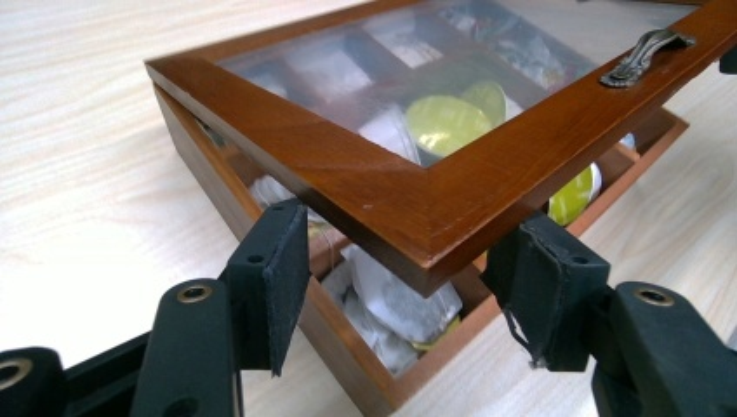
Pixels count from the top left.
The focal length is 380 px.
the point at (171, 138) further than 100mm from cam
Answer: yes
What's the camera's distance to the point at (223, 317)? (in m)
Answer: Its depth is about 0.061m.
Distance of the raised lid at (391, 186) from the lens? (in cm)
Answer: Roughly 8.8cm from the viewpoint.
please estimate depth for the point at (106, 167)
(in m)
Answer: 0.220m.
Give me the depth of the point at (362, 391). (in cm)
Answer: I'd estimate 14.3cm.
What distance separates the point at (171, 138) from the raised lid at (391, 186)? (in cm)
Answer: roughly 18.8cm
